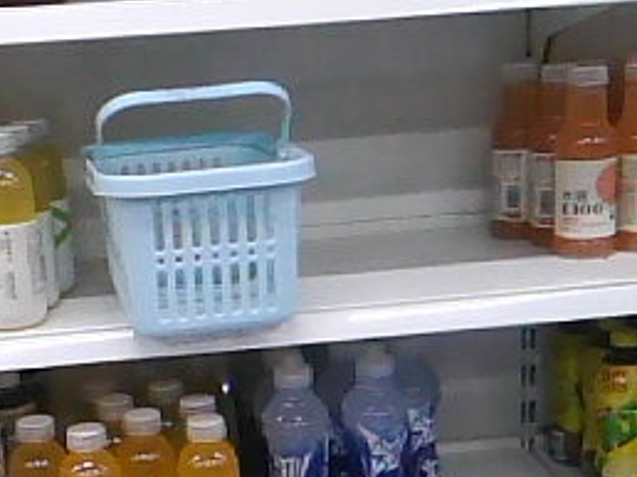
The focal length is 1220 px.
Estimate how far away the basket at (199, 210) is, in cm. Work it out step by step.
Physical size ~ 16.6 cm
Opposite edges: (108, 219), (297, 202)
Size in pixels = sqrt((297 - 108)**2 + (219 - 202)**2) = 190 px
Distance = focal length * physical size / size in pixels = 1220 * 16.6 / 190 = 106.6 cm
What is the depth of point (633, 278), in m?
1.187
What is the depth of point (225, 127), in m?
1.450
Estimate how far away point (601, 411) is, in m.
1.355
